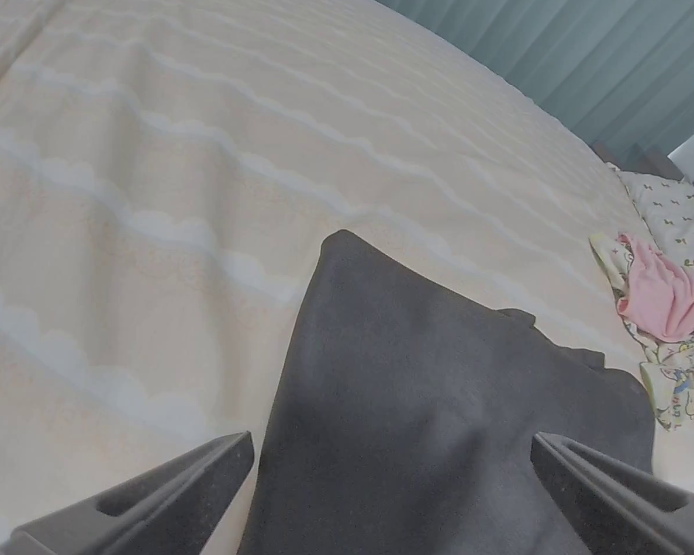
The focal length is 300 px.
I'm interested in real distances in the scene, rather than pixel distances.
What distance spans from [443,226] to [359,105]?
0.528ft

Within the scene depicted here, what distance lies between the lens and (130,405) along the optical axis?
0.325 ft

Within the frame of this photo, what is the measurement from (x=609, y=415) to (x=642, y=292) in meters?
0.247

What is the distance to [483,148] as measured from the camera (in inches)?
14.18

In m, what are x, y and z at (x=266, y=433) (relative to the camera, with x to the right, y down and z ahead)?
(-0.031, 0.056, 0.102)

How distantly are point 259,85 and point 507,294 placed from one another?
274 mm

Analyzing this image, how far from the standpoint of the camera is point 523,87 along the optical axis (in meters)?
1.123

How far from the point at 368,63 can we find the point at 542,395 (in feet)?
1.438

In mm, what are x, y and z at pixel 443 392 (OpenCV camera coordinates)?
(45, 55, 132)

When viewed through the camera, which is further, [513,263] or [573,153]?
[573,153]

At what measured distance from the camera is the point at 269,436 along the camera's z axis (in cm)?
10.2

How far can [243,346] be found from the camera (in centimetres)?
12.7

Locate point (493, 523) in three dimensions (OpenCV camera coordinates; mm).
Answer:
(64, 114, 103)

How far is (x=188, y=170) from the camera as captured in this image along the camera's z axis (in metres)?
0.167

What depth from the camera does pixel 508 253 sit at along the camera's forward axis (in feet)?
0.802

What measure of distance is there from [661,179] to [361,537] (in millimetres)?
1575

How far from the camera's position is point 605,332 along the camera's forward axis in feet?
0.826

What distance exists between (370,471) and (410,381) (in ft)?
0.143

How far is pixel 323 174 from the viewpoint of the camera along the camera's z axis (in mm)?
207

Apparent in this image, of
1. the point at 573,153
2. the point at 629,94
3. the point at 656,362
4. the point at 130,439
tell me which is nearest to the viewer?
the point at 130,439

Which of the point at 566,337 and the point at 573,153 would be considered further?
the point at 573,153

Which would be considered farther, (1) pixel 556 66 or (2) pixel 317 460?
(1) pixel 556 66

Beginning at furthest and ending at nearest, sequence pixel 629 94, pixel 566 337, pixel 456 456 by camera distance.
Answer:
pixel 629 94
pixel 566 337
pixel 456 456
